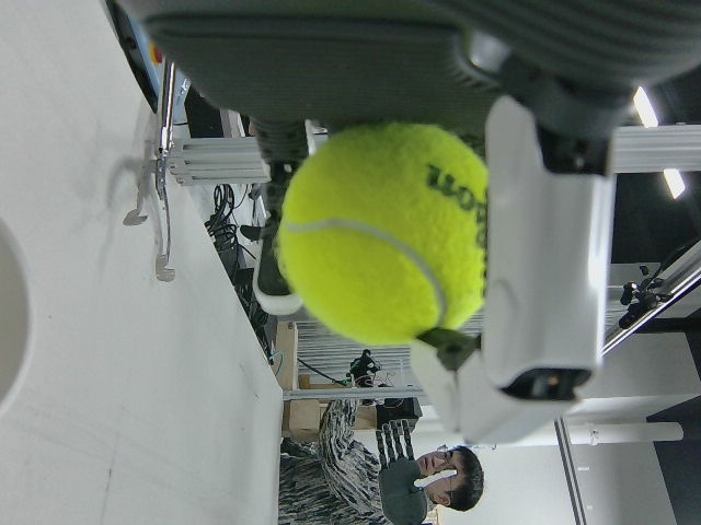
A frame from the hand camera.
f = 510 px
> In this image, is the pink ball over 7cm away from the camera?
no pink ball visible
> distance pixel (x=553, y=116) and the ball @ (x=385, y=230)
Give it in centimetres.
4.4
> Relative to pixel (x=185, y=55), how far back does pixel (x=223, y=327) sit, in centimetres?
84.8
